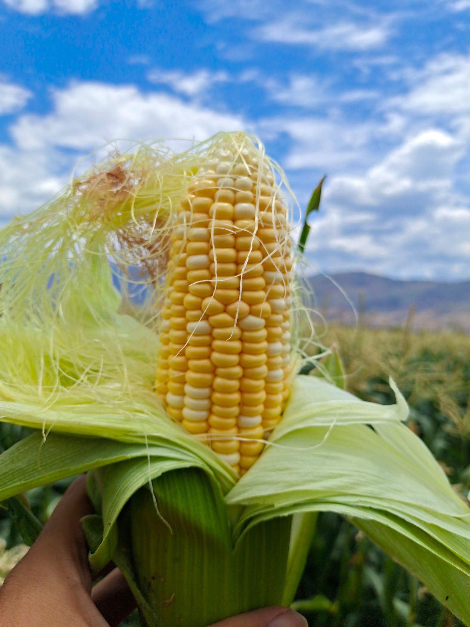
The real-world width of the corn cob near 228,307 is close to 4.4 centimetres.
